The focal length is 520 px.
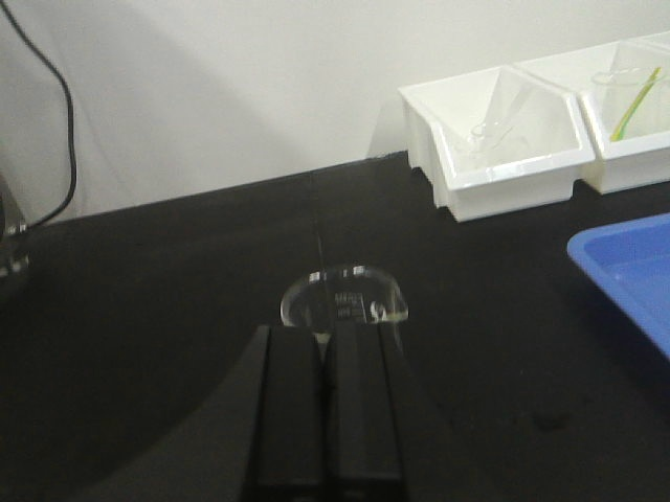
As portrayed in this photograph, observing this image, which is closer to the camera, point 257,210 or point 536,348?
point 536,348

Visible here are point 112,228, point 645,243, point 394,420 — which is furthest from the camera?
point 112,228

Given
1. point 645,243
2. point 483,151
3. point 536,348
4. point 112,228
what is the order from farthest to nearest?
point 112,228 → point 483,151 → point 645,243 → point 536,348

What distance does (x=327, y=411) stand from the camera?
8.8 cm

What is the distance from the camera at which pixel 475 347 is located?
1.376 feet

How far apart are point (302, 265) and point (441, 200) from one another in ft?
0.62

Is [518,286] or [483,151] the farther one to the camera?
[483,151]

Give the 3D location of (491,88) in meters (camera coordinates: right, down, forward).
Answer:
(0.229, -0.203, 0.726)

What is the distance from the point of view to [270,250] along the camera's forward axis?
2.047 feet

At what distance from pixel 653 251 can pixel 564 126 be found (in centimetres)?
16.9

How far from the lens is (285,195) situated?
0.76 metres

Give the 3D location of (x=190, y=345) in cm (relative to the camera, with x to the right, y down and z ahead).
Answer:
(-13.0, 10.7, 49.2)

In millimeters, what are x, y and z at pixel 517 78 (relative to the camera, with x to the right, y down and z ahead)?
(246, -200, 674)

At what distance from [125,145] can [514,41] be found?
604 millimetres

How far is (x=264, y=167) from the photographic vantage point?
2.712ft

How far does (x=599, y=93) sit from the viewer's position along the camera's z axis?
0.69 m

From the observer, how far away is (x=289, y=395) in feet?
0.30

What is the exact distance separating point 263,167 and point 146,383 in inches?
17.40

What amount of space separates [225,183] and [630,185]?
56.2 centimetres

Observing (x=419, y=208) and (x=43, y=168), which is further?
(x=43, y=168)

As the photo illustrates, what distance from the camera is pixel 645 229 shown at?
1.510ft

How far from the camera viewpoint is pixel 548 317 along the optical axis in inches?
17.07

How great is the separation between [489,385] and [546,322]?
8.6 centimetres
